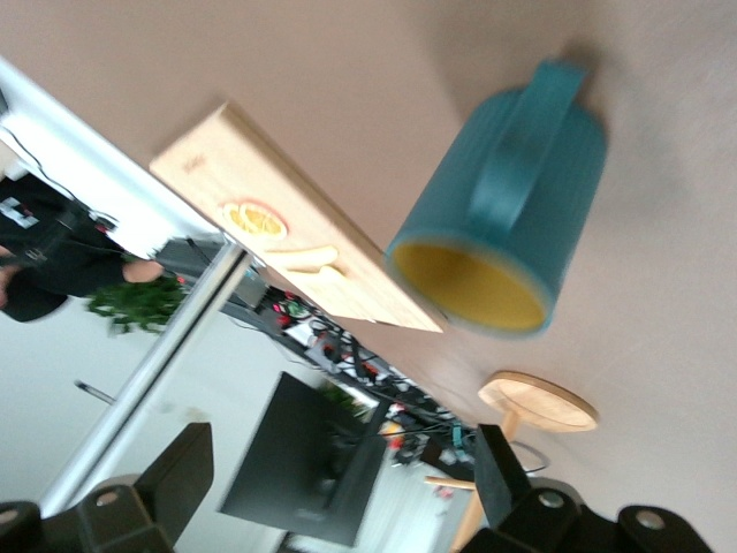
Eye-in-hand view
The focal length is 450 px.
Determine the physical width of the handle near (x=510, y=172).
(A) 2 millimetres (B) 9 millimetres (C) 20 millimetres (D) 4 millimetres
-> (C)
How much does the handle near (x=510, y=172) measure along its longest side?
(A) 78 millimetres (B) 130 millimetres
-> (A)
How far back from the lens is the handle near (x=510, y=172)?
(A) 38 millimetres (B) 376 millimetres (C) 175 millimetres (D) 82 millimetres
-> (C)
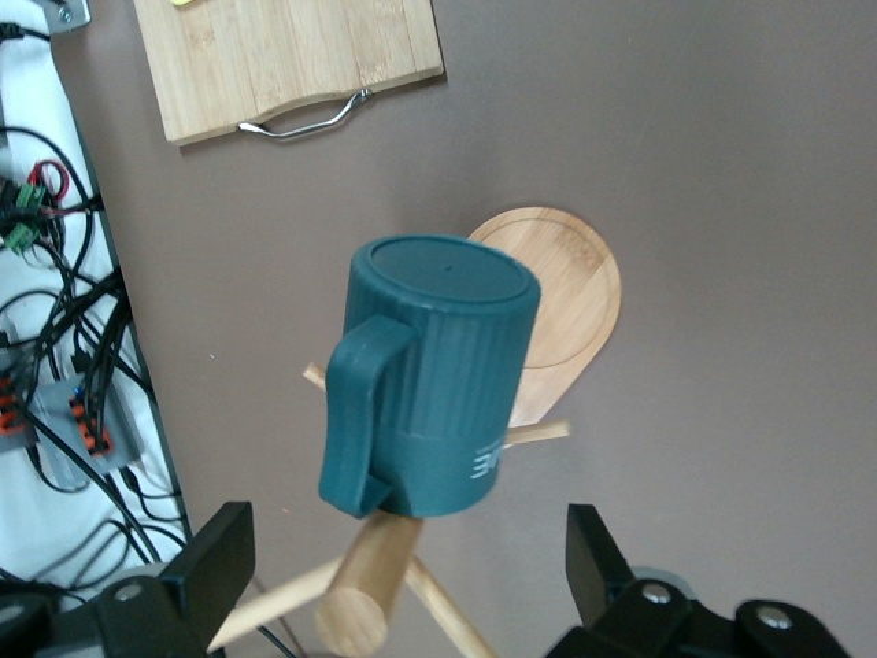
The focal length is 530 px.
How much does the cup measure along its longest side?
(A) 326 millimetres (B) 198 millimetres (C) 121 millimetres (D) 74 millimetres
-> (C)
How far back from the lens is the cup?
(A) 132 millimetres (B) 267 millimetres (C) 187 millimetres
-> (C)
